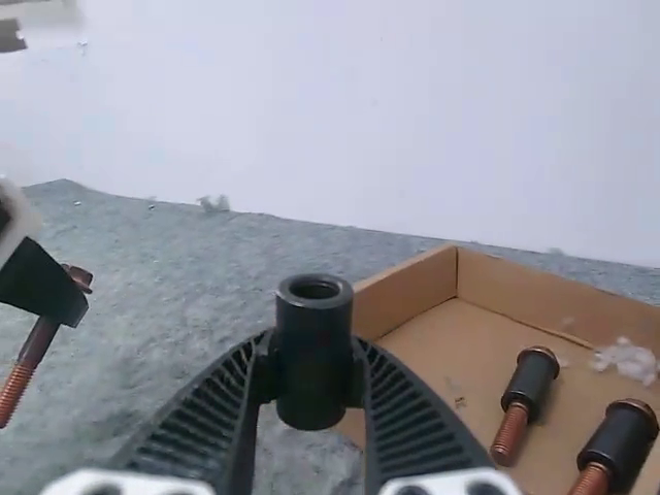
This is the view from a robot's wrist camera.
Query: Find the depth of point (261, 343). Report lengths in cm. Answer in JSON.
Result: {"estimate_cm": 11.5}
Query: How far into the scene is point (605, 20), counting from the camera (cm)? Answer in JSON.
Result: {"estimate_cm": 34.1}
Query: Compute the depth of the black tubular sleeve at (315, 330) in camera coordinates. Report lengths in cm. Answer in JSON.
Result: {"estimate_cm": 10.6}
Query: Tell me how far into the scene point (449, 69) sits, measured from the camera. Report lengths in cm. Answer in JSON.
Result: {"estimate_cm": 39.7}
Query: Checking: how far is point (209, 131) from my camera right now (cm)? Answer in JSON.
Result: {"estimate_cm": 52.6}
